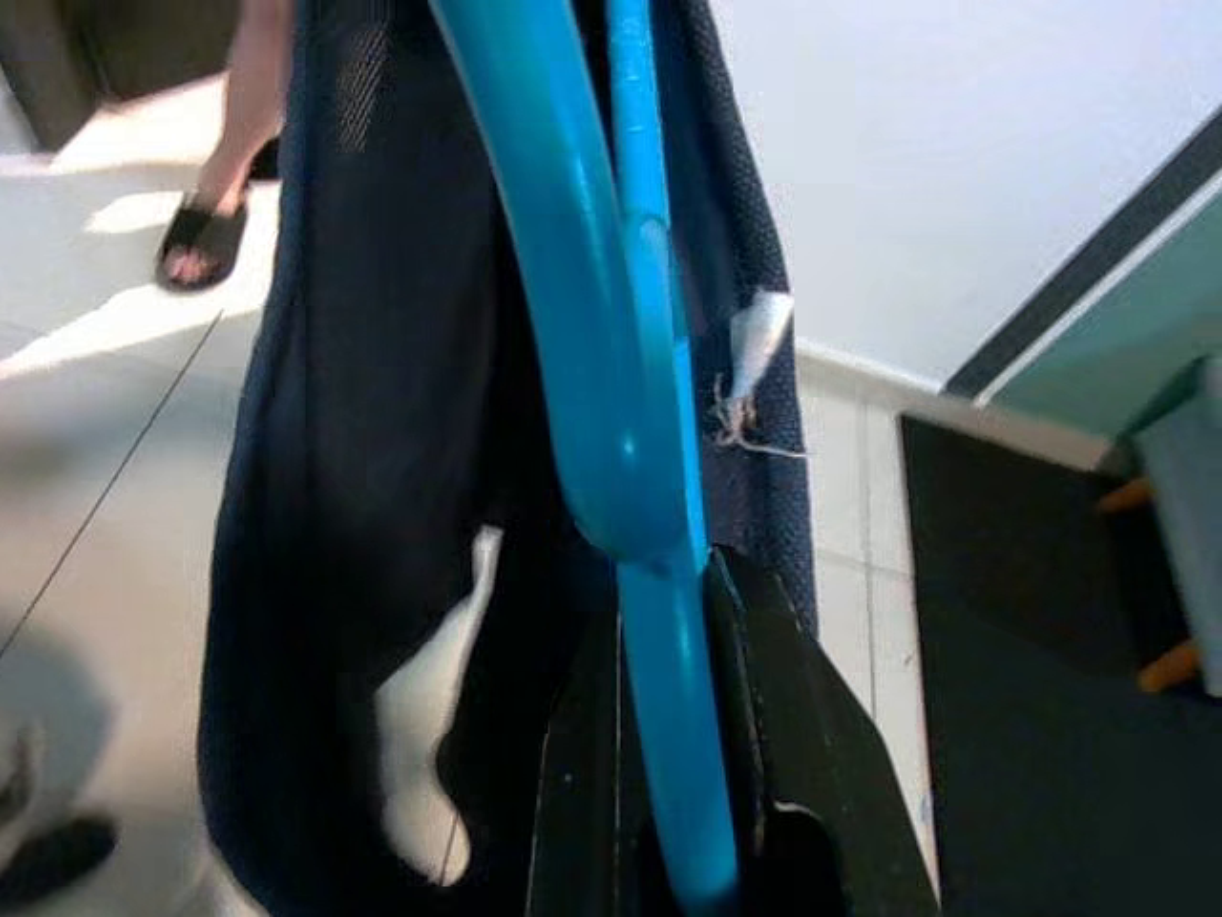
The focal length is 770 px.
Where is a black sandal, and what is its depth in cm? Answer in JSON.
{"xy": [210, 234], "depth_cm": 111.9}
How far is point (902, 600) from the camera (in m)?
1.086
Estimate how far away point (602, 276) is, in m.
0.061
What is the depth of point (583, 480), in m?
0.062
